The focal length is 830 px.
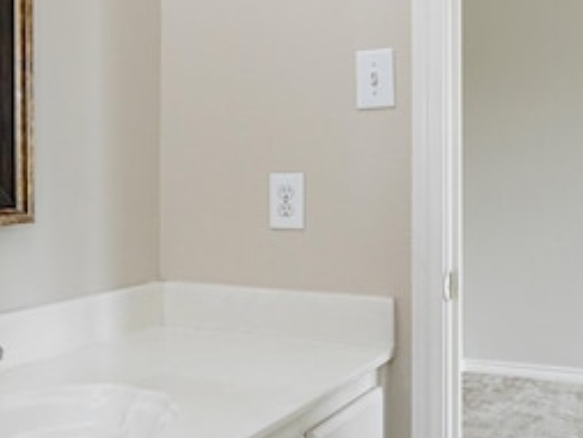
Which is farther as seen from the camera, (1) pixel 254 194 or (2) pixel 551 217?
(2) pixel 551 217

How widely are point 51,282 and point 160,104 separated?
530mm

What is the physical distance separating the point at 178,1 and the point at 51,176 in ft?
1.84

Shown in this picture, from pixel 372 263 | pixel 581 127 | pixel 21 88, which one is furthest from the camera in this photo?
pixel 581 127

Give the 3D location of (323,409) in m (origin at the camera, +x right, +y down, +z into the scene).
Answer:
(0.05, 0.31, 1.41)

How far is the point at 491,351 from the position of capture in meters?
5.00

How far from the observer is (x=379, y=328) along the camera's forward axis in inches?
67.0

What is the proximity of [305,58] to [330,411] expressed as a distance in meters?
0.74

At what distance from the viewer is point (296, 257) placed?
1.79 m

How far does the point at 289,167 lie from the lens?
1.79 m

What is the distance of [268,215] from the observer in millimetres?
1809

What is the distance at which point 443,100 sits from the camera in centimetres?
166

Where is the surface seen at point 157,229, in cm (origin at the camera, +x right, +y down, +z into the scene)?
(-31, 2, 190)

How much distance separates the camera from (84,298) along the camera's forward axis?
1.64 meters

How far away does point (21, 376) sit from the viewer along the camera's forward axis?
1396mm

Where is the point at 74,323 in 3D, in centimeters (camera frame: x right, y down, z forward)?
(-43, 21, 160)

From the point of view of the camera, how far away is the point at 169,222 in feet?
6.24

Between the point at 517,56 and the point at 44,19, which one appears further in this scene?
the point at 517,56

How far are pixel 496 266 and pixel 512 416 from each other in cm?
111

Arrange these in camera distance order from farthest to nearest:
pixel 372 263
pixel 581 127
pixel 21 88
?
pixel 581 127 → pixel 372 263 → pixel 21 88

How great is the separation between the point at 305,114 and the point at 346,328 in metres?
0.45

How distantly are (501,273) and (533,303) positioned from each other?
23 cm
